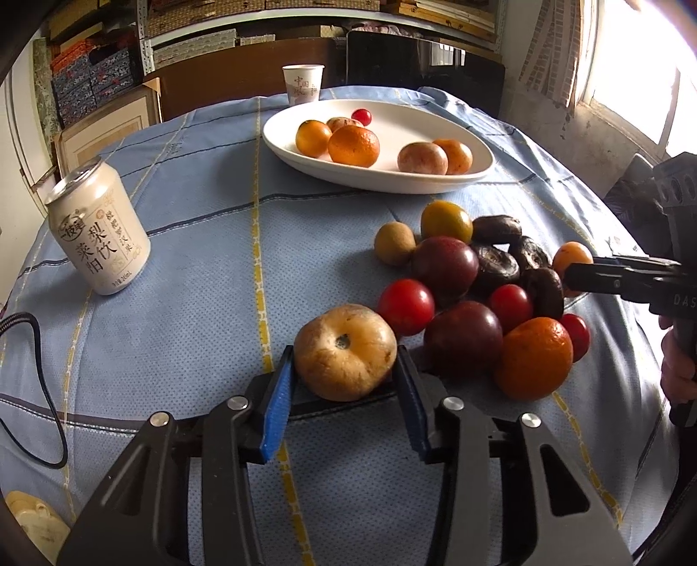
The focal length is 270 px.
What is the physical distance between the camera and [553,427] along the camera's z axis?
101 mm

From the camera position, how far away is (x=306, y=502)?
0.086 metres

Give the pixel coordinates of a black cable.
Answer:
(46,392)

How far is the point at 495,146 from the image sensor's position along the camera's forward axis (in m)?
0.322

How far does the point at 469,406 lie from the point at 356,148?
0.205 m

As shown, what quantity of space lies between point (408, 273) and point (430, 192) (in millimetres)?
82

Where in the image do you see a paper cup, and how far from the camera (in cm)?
(303,84), 35.4 cm

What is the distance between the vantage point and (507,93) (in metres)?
1.078

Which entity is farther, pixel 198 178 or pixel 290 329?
pixel 198 178

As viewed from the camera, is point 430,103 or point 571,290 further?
point 430,103

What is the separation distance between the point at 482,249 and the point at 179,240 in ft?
0.734

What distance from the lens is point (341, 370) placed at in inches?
3.86

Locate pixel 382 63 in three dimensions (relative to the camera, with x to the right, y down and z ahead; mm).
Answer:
(173, -1021, 898)

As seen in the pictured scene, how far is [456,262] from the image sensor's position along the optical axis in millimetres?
133

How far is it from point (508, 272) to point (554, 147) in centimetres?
156.7

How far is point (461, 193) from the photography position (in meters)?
0.239

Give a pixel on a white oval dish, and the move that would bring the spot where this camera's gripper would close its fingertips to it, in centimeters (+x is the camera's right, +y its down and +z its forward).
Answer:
(435, 117), offset (13.0, -27.7, 18.0)

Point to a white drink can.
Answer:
(99, 229)

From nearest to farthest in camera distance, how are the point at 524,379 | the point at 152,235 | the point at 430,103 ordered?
the point at 524,379
the point at 152,235
the point at 430,103

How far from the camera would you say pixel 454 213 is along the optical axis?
6.25 inches

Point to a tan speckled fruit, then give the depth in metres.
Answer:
(344, 357), 0.101 metres

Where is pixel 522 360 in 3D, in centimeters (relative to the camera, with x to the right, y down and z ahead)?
(8.1, 3.4, 9.9)
